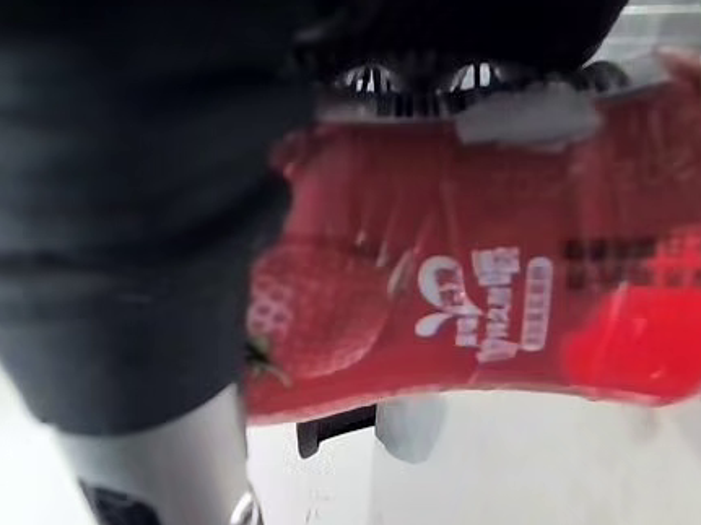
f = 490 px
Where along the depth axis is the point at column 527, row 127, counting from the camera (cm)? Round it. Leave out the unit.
9
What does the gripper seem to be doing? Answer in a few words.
Handling a packaged item
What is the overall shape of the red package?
It is roughly rectangular, with slightly curved edges.
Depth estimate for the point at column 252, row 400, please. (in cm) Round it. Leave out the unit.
9
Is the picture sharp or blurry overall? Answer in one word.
Blurry
